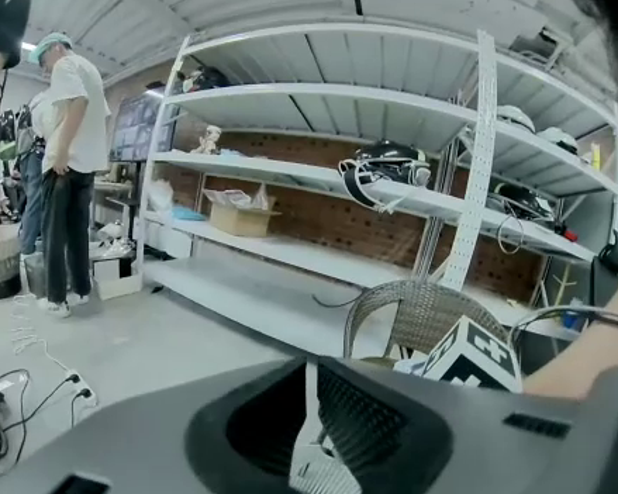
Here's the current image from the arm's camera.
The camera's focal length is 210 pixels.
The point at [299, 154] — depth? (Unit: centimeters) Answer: approximately 163.6cm
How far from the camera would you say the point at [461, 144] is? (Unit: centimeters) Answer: approximately 120.3cm
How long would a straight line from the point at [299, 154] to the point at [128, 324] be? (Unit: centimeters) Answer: approximately 170.4cm
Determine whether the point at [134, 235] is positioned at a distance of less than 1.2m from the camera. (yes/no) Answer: no
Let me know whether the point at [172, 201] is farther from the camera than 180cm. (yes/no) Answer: no
